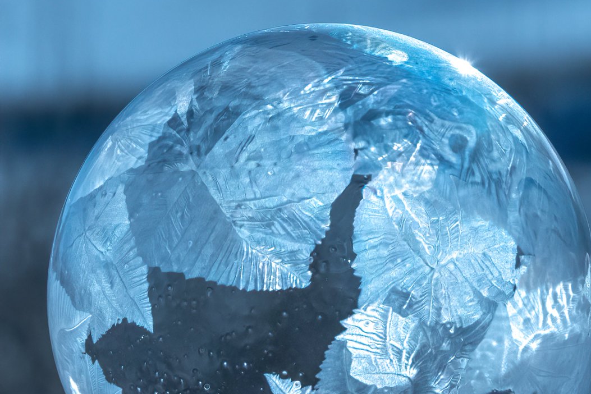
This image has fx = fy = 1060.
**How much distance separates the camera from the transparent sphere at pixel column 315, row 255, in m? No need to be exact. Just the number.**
0.15

